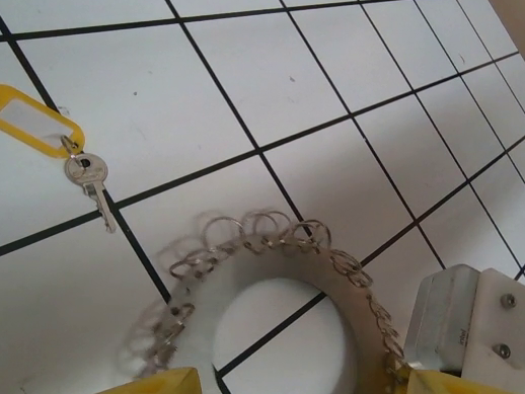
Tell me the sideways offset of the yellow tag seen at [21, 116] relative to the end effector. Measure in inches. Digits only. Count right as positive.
-5.3
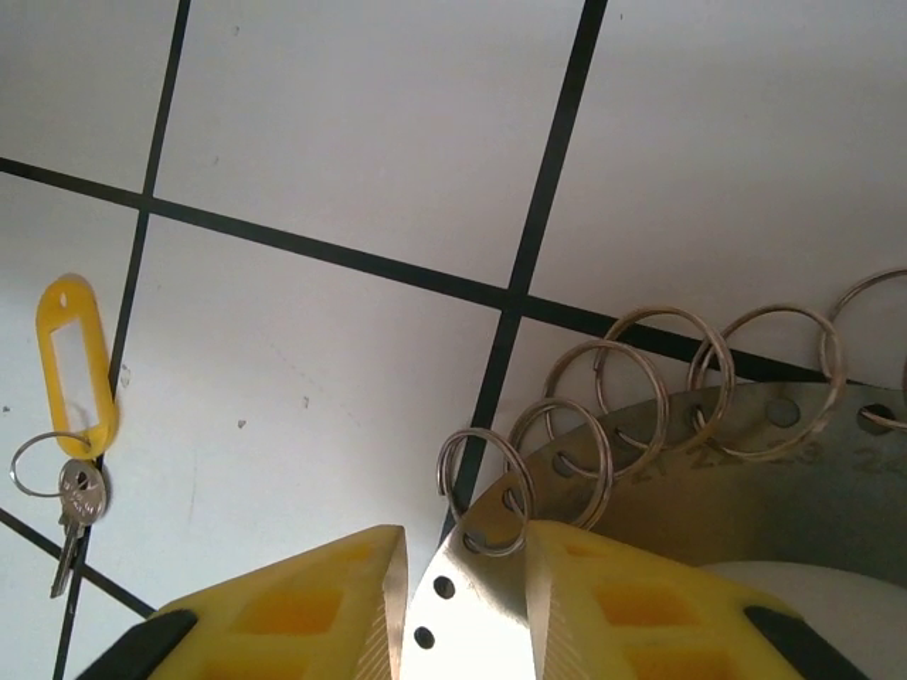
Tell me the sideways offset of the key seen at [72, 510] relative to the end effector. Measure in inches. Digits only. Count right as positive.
-4.1
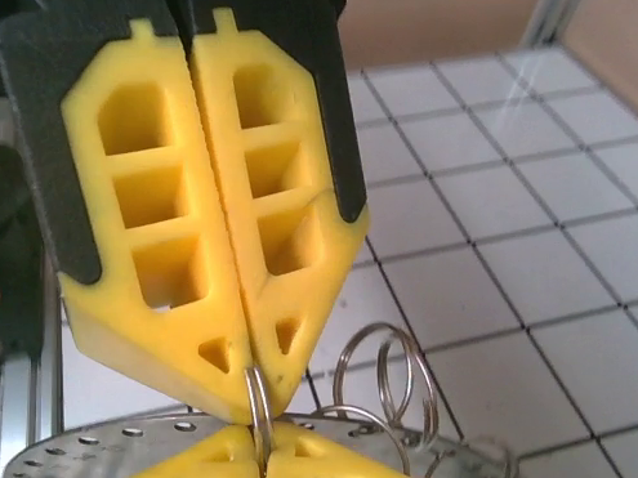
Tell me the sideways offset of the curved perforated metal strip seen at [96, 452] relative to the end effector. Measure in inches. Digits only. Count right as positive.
-1.6
